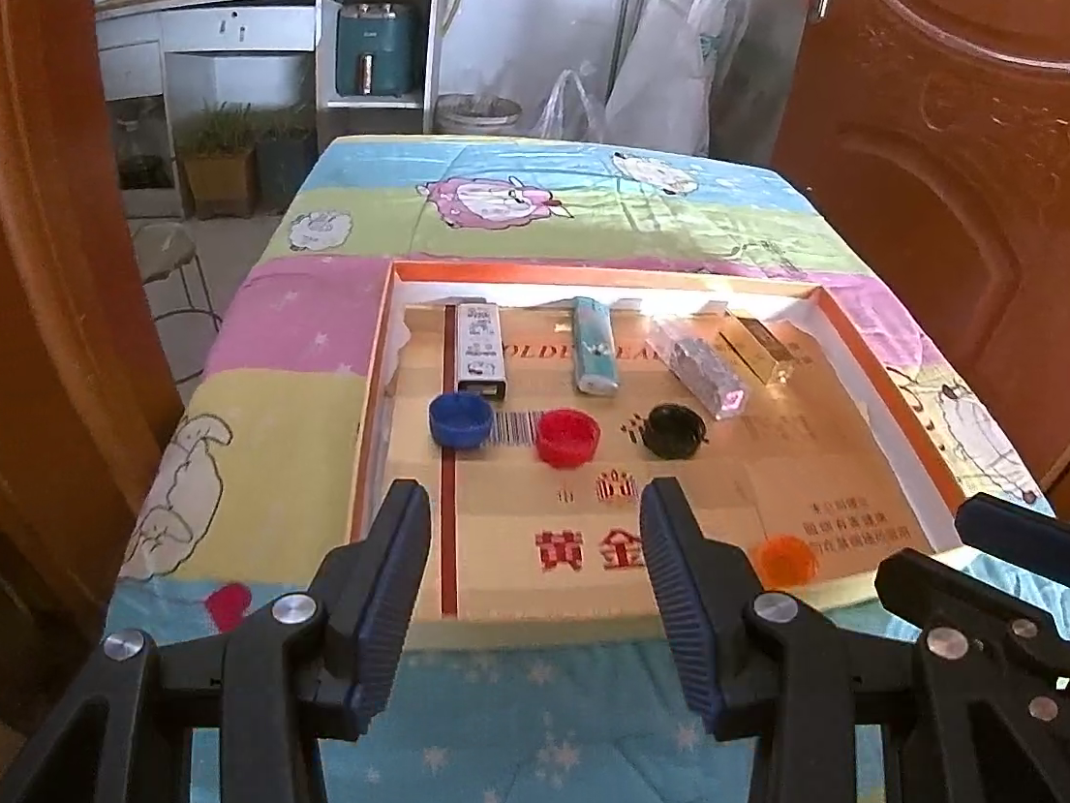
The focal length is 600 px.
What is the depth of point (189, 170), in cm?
161.6
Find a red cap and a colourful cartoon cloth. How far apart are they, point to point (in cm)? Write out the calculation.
Red cap: at (564, 434), depth ≈ 28.1 cm
Colourful cartoon cloth: at (542, 780), depth ≈ 16.9 cm
Gap in the image plane ≈ 11.1 cm
Depth gap = 28.1 − 16.9 = 11.2 cm
Straight-line distance = √(gap in the image plane² + depth gap²) = √(11.1² + 11.2²) = 15.8 cm
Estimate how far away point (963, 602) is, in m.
0.11
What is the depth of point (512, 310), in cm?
37.7
